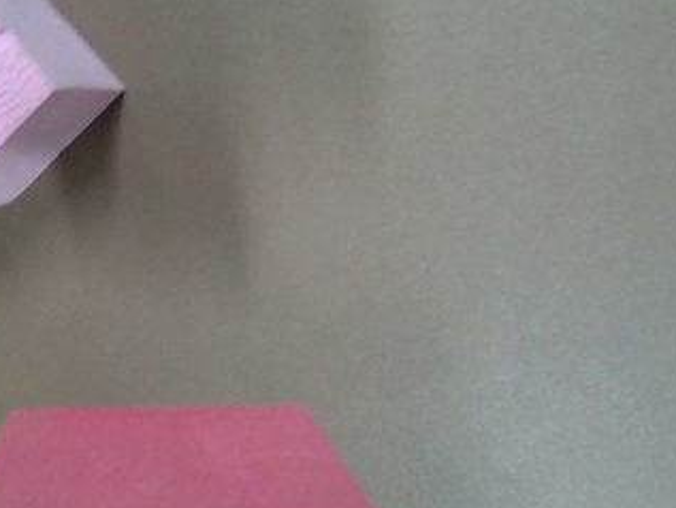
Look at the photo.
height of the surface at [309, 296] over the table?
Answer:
~0.0 cm.
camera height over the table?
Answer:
~27.9 cm.
